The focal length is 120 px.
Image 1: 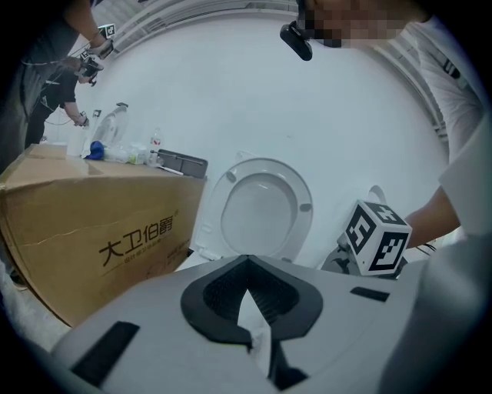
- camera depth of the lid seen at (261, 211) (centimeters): 38.6
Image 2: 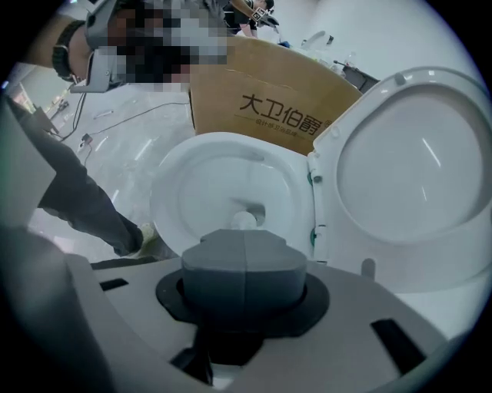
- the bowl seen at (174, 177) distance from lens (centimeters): 26.4
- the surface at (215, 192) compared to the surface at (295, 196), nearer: surface at (295, 196)
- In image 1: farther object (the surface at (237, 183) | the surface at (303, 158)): surface at (303, 158)
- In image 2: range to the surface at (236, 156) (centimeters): 36.3
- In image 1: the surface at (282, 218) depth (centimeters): 37.8
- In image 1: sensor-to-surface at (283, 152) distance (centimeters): 62.4
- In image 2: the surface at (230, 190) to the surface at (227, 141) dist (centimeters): 16.1
